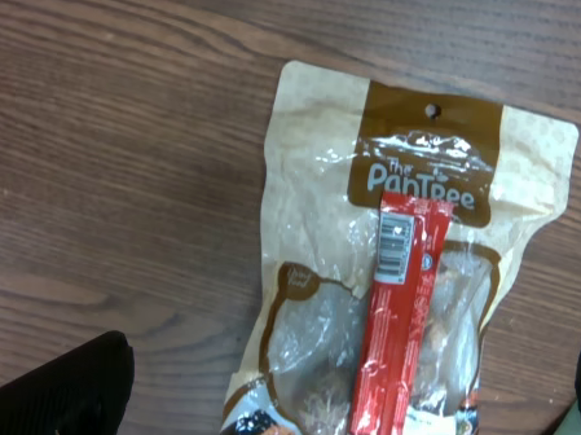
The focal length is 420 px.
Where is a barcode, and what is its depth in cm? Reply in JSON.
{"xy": [396, 224], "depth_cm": 19.6}
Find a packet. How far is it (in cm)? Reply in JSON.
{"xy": [368, 137], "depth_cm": 20.2}
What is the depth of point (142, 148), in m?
0.221
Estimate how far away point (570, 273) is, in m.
0.234
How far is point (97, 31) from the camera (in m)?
0.210
